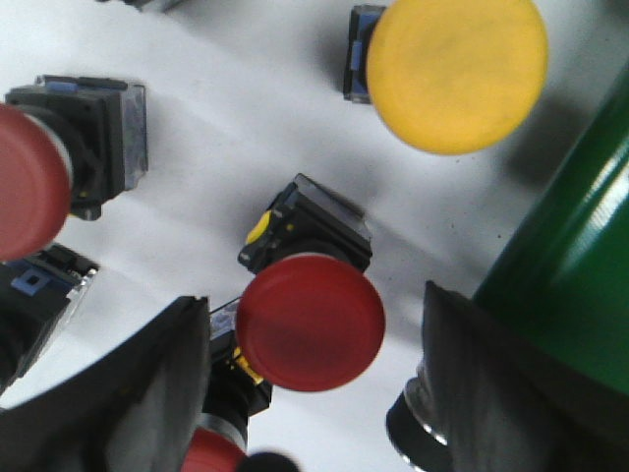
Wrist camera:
farther target (the spot at pixel column 274, row 249, the spot at pixel column 465, row 43): The spot at pixel column 274, row 249
viewer distance to the spot at pixel column 279, row 327: 12 centimetres
depth to the spot at pixel column 26, row 443: 6 centimetres
larger camera distance the spot at pixel column 241, row 390 or the spot at pixel column 13, row 194: The spot at pixel column 241, row 390
range the spot at pixel column 437, row 362 to the spot at pixel column 26, row 443: 9 centimetres
the spot at pixel column 437, row 362 observed depth: 12 centimetres
estimated 3D distance, the spot at pixel column 279, row 327 to the spot at pixel column 241, row 390: 6 centimetres
the spot at pixel column 13, row 194 → the spot at pixel column 465, row 43 length: 10 centimetres
